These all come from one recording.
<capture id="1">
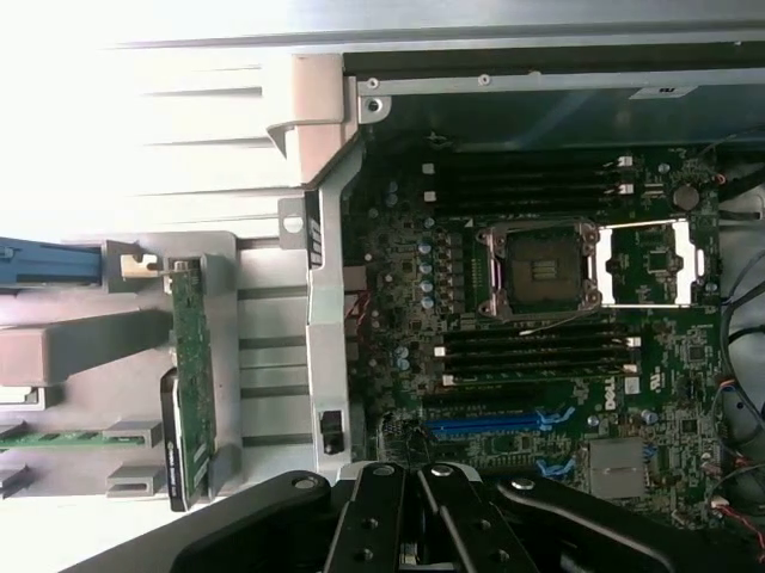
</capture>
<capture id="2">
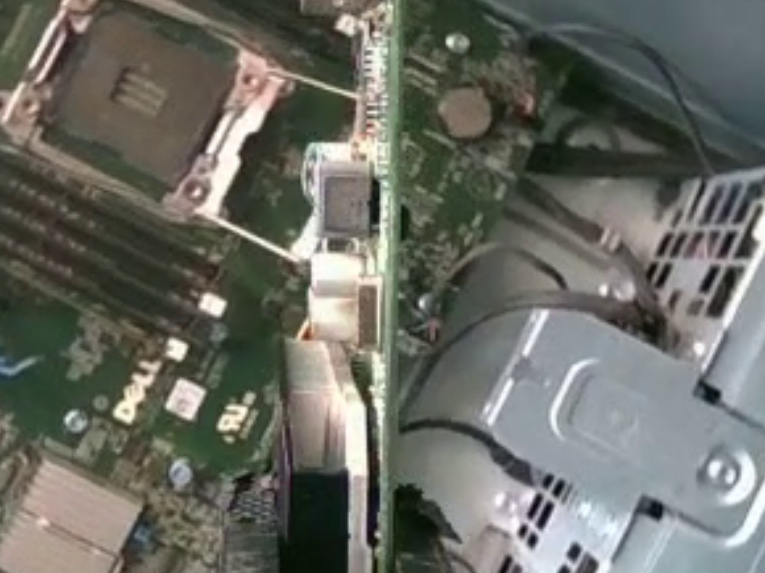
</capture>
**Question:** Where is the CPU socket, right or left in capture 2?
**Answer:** Left.

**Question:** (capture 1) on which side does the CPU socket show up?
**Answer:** Right.

